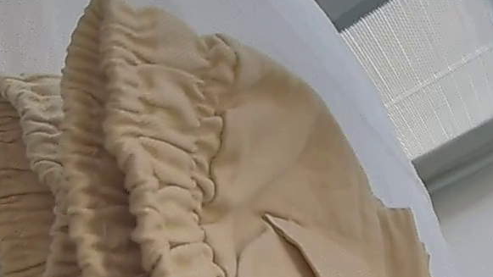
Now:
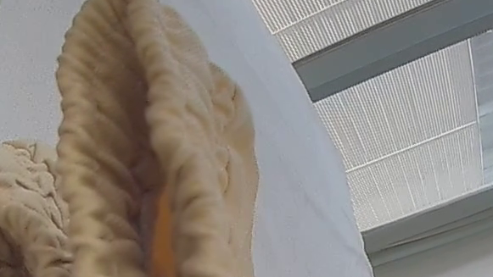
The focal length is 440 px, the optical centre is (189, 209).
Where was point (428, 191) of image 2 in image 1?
[460, 117]
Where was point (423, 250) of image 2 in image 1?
[466, 177]
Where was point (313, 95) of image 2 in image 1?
[336, 25]
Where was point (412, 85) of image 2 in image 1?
[427, 9]
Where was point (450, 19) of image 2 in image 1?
out of view
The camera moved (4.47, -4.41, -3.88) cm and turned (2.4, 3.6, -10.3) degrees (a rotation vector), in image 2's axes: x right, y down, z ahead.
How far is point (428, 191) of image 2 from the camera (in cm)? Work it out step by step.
In image 1: (460, 117)
Lens distortion: too large to triangulate
Depth by eye ≈ 199.1 cm
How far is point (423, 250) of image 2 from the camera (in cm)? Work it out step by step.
In image 1: (466, 177)
Lens distortion: too large to triangulate
Depth by eye ≈ 197.2 cm
